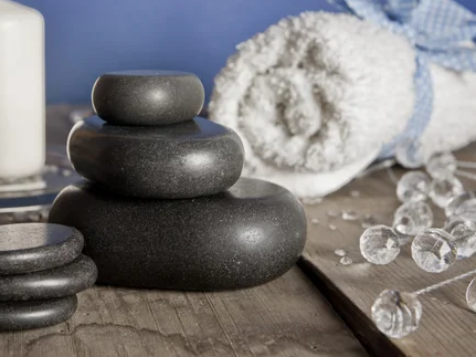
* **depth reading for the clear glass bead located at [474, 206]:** 0.709 m
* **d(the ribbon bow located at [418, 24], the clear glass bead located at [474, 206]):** 0.171 m
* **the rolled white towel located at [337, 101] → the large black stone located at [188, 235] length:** 0.172 m
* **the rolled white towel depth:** 0.742 m
